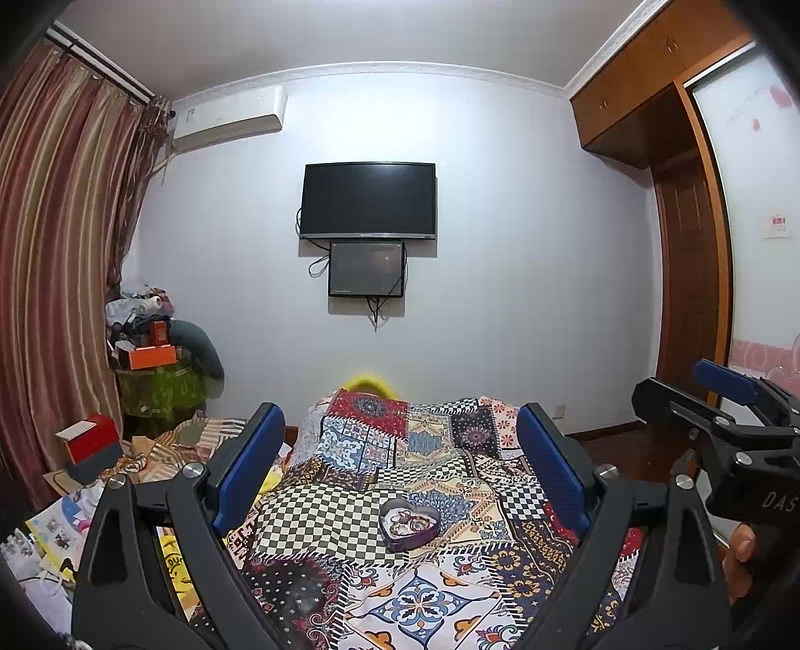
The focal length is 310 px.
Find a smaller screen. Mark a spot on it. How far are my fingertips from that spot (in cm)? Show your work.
Where the fingertips would meet: pixel (400, 403), depth ≈ 13.1 cm
Smaller screen: pixel (366, 269), depth ≈ 155.2 cm
Ahead = object depth - fingertip depth = 155.2 - 13.1 = 142.1 cm
Right of the fingertips ≈ -17.4 cm
Down from the fingertips ≈ -30.6 cm
Total distance = sqrt(ahead^2 + right^2 + down^2) = sqrt(142.1^2 + (-17.4)^2 + (-30.6)^2) = 146.4 cm
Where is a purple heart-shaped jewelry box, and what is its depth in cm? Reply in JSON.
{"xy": [409, 523], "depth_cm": 41.7}
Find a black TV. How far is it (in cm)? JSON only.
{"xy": [368, 200], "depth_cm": 152.9}
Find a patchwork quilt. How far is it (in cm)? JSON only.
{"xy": [320, 505], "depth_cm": 44.8}
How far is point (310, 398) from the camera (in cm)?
167.4
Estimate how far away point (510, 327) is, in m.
1.683
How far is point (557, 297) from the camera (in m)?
1.679
